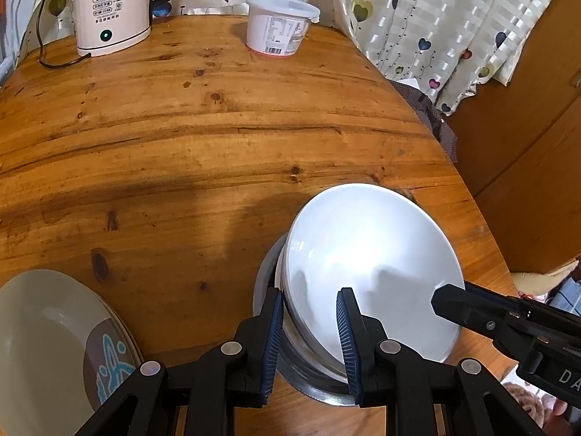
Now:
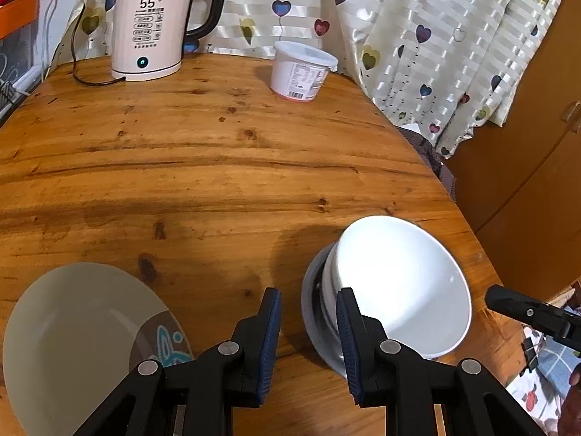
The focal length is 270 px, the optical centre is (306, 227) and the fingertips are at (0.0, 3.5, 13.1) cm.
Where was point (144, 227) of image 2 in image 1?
[97, 218]
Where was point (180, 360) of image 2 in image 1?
[125, 371]
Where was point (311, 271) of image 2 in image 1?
[272, 255]
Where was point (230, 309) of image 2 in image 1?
[185, 306]
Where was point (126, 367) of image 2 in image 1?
[82, 379]
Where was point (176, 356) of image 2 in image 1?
[122, 367]
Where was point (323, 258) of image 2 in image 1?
[284, 239]
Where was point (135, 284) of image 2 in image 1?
[79, 289]
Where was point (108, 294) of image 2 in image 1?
[59, 303]
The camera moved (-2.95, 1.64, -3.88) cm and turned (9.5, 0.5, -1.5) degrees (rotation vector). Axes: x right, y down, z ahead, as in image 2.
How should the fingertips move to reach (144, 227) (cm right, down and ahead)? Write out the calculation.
Match in image 1: (97, 218)
Lens distortion: too large to triangulate
Depth by eye ≈ 21.0 cm
Right of the camera ≈ -14.5 cm
Down from the camera ≈ 0.0 cm
From the fingertips = (right, down, depth) - fingertips = (-14.5, 0.0, 21.0) - (0.0, 3.5, 13.1) = (-14.5, -3.5, 7.9) cm
Would closing now pinch that exact spot? no
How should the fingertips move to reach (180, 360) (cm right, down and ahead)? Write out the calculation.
Match in image 1: (125, 371)
Lens distortion: too large to triangulate
Depth by eye ≈ 13.4 cm
Right of the camera ≈ -7.6 cm
Down from the camera ≈ 7.9 cm
From the fingertips = (right, down, depth) - fingertips = (-7.6, 7.9, 13.4) - (0.0, 3.5, 13.1) = (-7.6, 4.4, 0.3) cm
Would closing now pinch that exact spot? no
